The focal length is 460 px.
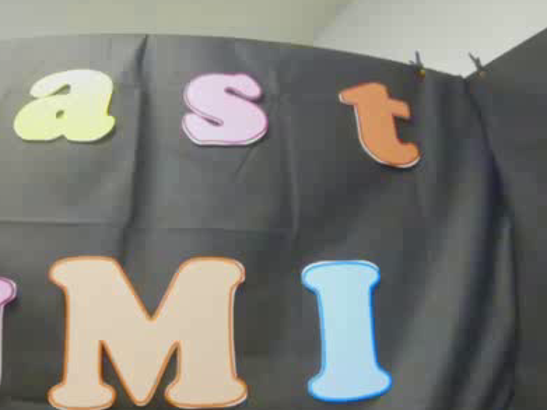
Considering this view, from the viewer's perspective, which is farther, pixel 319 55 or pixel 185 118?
pixel 319 55

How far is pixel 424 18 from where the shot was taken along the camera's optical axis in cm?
177.3

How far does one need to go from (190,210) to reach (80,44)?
2.026 ft

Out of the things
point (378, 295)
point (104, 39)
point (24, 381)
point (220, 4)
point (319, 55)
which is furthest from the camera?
point (220, 4)

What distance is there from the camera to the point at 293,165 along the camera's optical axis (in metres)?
0.997

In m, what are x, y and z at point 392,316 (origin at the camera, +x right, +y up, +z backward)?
(0.251, -0.247, -0.896)

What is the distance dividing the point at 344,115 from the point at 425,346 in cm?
63.4

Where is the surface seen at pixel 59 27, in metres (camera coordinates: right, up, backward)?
(-1.101, 1.227, -2.230)

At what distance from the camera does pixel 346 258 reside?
36.53 inches

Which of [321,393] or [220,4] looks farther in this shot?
[220,4]

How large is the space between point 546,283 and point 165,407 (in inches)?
34.67

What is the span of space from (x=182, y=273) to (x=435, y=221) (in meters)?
0.601

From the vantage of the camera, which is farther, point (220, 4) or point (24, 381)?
point (220, 4)

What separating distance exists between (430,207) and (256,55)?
1.992 ft

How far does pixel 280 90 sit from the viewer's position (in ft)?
3.640

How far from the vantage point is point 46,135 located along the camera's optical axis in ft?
2.937

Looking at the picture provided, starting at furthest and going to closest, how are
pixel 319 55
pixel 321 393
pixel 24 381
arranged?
pixel 319 55, pixel 321 393, pixel 24 381

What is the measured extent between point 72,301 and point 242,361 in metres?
0.335

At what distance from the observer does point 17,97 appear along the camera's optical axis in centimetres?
93.4

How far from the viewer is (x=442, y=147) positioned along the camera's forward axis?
1141mm

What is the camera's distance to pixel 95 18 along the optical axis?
226.4cm

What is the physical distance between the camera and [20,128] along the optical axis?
890 mm

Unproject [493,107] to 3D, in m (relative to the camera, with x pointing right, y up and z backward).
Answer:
(0.645, 0.354, -1.202)
